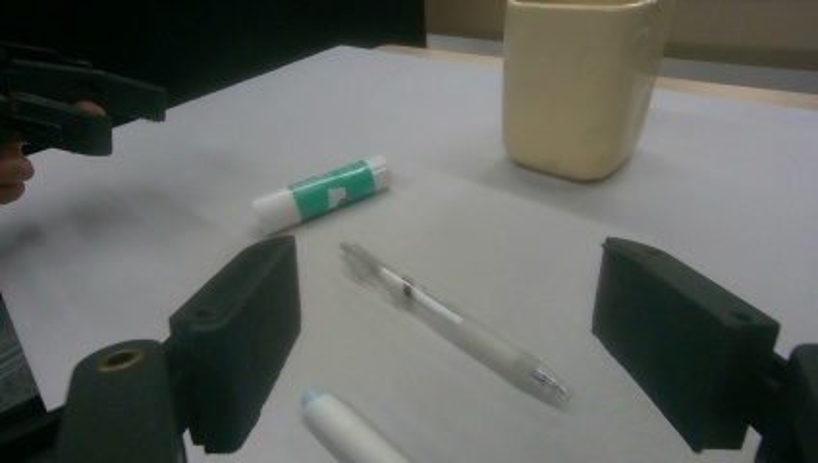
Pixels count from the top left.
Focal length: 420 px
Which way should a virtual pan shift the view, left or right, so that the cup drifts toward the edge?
Left.
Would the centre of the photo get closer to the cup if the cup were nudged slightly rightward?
No.
